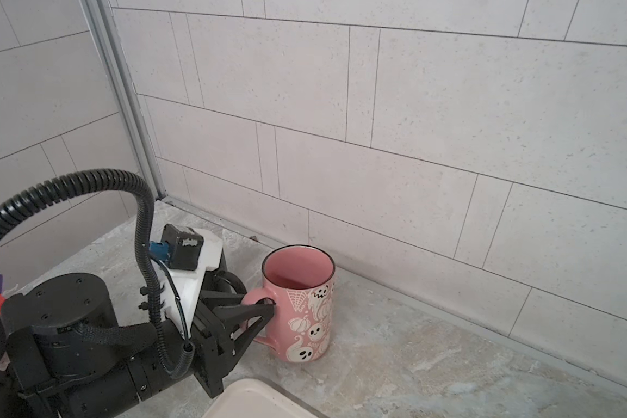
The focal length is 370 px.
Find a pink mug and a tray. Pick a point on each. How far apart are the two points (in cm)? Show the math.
Pink mug: at (300, 315), depth ≈ 41.8 cm
Tray: at (272, 416), depth ≈ 43.9 cm
Offset across the image ≈ 12.0 cm
Depth offset = 43.9 - 41.8 = 2.1 cm
Straight-line distance = √(offset across the image² + depth offset²) = √(12.0² + 2.1²) = 12.2 cm
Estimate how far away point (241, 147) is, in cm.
62.5
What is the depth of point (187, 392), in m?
0.467
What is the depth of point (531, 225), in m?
0.425
